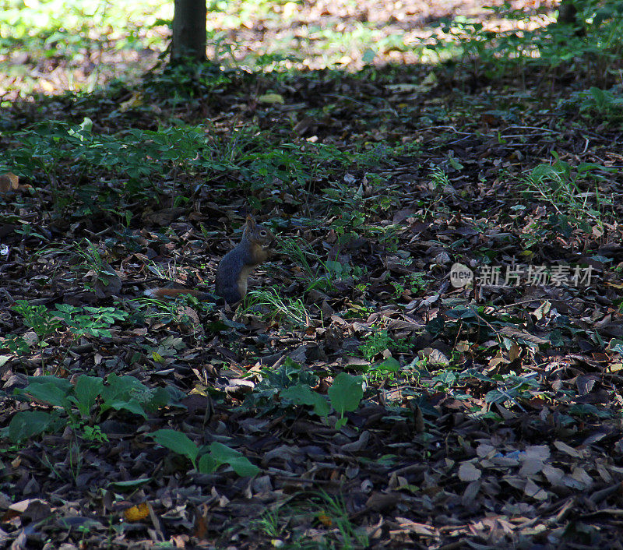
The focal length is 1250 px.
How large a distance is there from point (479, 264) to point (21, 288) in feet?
11.2

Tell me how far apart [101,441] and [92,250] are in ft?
11.1

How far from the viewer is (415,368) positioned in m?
7.05

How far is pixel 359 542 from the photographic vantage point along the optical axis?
194 inches

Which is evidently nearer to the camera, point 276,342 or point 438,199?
point 276,342

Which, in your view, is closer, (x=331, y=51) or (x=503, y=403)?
(x=503, y=403)

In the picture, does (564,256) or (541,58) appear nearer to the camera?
(564,256)

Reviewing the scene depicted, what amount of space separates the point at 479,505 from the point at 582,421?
1173 millimetres

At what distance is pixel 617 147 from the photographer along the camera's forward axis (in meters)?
12.2

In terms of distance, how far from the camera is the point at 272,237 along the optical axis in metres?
9.12

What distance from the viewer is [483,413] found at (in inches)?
248

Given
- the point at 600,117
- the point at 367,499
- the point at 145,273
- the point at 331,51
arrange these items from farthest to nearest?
the point at 331,51 > the point at 600,117 > the point at 145,273 > the point at 367,499

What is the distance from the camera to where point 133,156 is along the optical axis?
10.1m

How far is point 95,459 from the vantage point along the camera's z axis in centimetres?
589

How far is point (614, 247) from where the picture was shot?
9.48 metres

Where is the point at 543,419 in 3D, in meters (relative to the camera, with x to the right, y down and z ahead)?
(1.17, 0.73, 6.29)

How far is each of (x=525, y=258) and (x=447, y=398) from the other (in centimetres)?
326

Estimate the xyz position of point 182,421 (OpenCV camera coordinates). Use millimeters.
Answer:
(-650, 740, 6293)

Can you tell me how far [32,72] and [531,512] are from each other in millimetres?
15704

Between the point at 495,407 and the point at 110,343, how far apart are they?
8.37 ft

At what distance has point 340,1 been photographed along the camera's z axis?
24031mm

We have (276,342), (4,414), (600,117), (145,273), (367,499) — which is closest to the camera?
(367,499)

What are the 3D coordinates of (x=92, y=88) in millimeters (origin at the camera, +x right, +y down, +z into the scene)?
(-3045, -2590, 17328)
